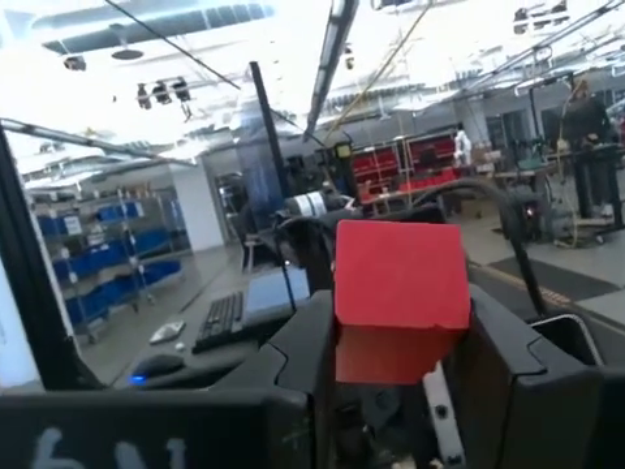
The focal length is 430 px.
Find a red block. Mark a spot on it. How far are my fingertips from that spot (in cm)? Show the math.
Where the fingertips would meet: at (379, 309), depth ≈ 10.9 cm
Red block: at (401, 301), depth ≈ 9.1 cm
Forward = object depth − fingertip depth = 9.1 − 10.9 = -1.8 cm
Right of the fingertips ≈ 0.3 cm
Down from the fingertips ≈ -0.5 cm
Total distance = √(forward² + right² + down²) = √((-1.8)² + 0.3² + (-0.5)²) = 1.9 cm
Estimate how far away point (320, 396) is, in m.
0.069
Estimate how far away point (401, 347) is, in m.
0.097
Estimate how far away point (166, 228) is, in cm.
517.1
